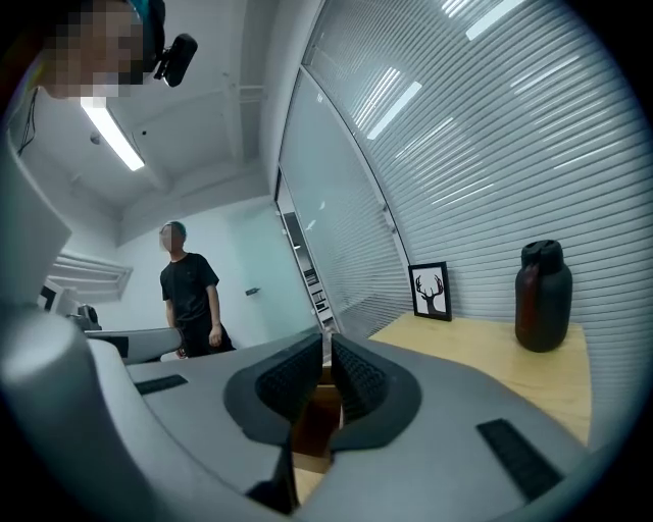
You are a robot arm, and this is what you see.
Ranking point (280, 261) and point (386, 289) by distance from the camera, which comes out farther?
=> Point (280, 261).
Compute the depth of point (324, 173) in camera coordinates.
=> 91 cm.
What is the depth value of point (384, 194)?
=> 59 cm.
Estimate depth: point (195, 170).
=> 209 cm.
